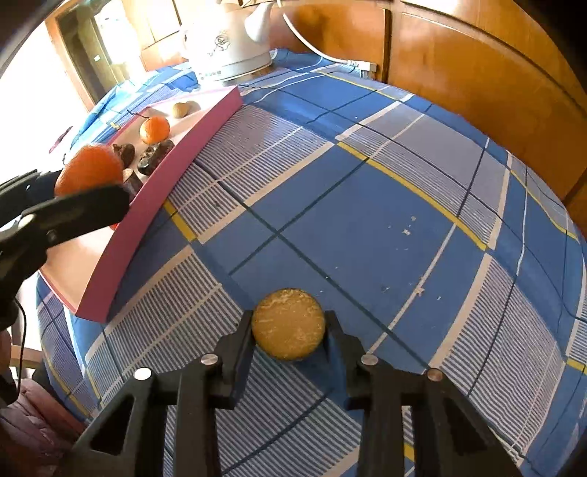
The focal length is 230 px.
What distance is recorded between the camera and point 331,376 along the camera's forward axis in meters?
0.11

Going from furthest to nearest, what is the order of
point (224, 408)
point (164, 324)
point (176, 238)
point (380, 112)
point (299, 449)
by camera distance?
point (380, 112), point (176, 238), point (164, 324), point (299, 449), point (224, 408)

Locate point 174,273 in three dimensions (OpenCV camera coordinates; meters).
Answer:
(-0.082, 0.012, 0.147)

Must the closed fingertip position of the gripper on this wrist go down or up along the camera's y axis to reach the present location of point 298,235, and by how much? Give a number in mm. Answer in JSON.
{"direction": "up", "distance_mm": 51}

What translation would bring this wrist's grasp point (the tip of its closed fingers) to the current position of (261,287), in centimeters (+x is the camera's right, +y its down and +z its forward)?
(-1.8, -1.7, 0.9)

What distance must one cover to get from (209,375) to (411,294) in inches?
4.83

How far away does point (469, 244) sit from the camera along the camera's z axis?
0.447 feet

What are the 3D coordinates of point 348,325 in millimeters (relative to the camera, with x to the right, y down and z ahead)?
(35, 40, 124)

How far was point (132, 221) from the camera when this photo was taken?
14.5 cm

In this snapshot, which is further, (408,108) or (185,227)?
(408,108)

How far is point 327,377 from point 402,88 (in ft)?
1.42

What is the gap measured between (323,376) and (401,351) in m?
0.05

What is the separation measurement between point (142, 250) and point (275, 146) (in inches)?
6.04

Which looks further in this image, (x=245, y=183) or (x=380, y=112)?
(x=380, y=112)

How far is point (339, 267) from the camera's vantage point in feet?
0.46

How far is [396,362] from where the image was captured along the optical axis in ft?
0.36

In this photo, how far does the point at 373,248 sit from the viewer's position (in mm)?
144

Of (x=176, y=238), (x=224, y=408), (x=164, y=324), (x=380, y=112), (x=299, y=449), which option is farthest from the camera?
(x=380, y=112)

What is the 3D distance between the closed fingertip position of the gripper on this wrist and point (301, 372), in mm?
33

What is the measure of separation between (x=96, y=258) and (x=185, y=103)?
24.3 centimetres

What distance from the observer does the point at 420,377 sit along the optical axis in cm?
6.8

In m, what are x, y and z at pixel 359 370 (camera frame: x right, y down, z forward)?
(0.026, 0.042, 0.074)

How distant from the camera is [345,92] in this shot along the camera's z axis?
0.24m

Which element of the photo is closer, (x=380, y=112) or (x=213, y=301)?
(x=213, y=301)

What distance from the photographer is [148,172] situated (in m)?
0.18

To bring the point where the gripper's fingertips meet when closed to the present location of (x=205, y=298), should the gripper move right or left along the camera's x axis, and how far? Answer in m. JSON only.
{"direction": "left", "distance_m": 0.055}

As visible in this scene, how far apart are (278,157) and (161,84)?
0.63m
